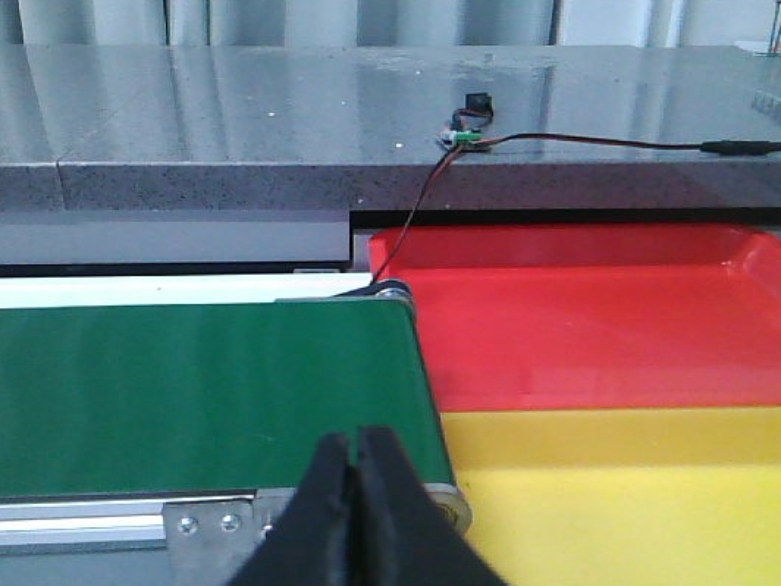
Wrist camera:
tool-frame up/down offset to the yellow tray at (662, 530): Down 15.5 cm
the yellow tray horizontal side vs hand: Right
gripper advance to level with the yellow tray: 18.4 cm
